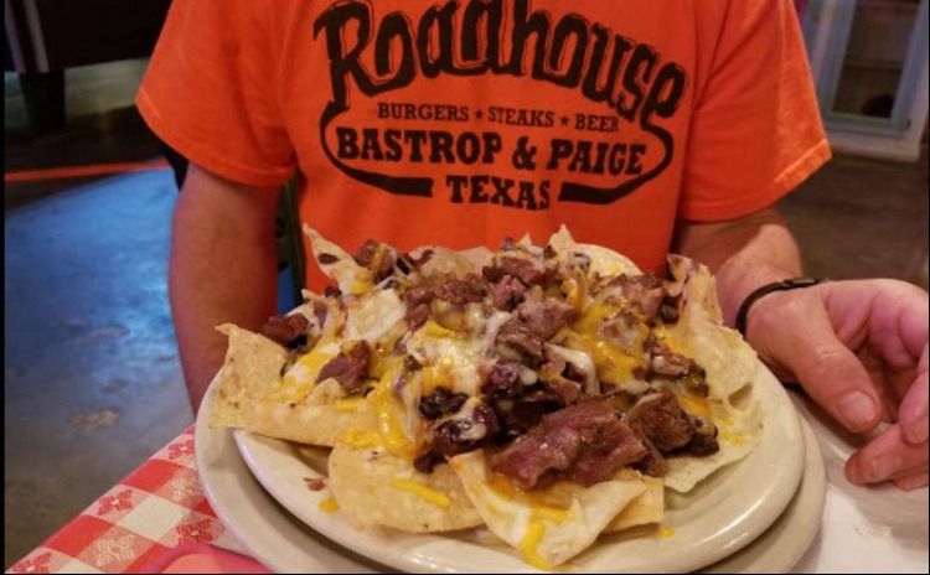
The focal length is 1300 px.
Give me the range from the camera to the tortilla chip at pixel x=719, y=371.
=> Approx. 599 mm
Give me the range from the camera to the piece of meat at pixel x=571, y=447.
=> Approx. 532 mm
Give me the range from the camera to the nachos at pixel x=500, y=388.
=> Approx. 547 mm
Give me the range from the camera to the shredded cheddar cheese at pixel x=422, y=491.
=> Approx. 525 mm
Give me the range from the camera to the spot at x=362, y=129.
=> Approx. 808 mm
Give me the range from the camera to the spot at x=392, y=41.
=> Approx. 792 mm
